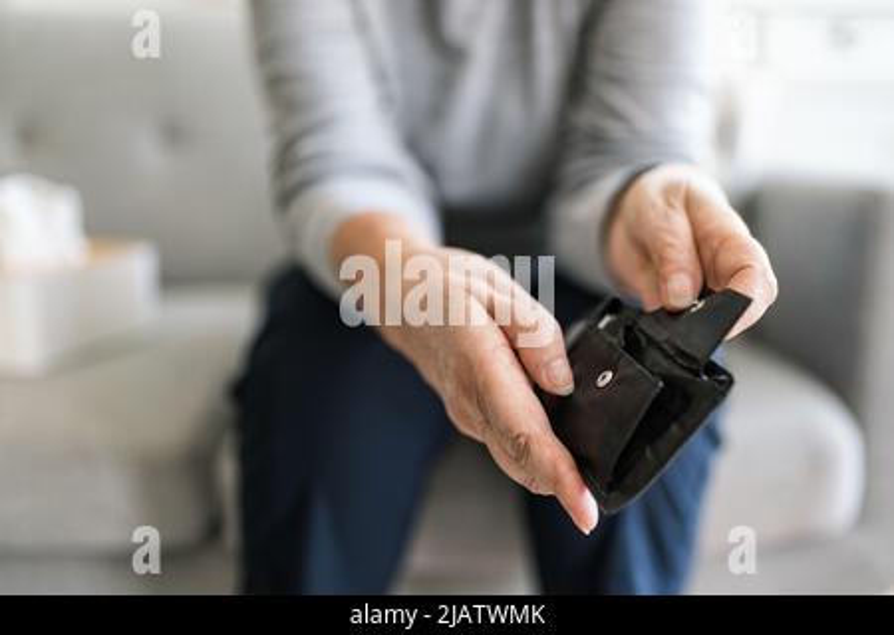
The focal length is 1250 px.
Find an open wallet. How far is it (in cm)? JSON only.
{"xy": [640, 389], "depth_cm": 69.2}
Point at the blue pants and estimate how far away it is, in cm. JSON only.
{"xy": [382, 463], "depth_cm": 94.5}
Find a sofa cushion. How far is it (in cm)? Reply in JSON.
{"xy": [783, 457], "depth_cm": 105.5}
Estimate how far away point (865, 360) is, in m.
1.107
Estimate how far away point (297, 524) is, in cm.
92.2
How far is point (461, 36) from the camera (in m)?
1.065
